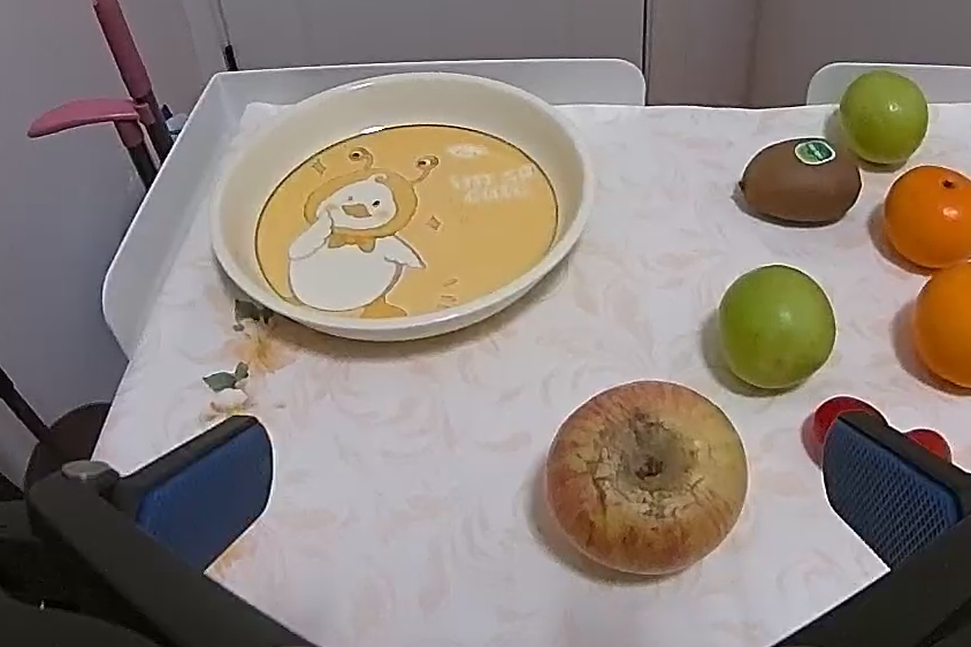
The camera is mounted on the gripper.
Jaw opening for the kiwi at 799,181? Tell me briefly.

It measures about 4.5 cm.

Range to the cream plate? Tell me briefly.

The cream plate sits about 46.8 cm away.

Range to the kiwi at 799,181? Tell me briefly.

It's roughly 44.0 cm from the lens.

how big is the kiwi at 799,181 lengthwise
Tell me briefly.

It's about 6.6 cm long.

